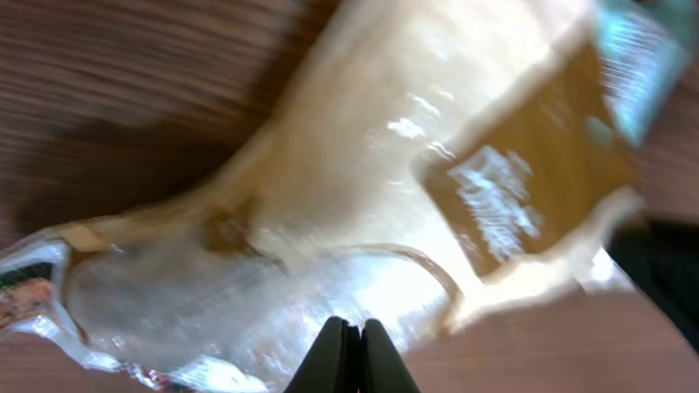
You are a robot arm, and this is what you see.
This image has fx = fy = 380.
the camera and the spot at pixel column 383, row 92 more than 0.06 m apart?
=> Yes.
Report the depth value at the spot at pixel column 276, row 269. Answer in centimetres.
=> 13.8 cm.
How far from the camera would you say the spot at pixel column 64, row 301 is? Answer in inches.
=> 5.1 in.
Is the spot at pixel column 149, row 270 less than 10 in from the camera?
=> Yes.
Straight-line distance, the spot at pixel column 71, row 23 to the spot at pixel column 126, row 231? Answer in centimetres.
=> 6.6 cm.
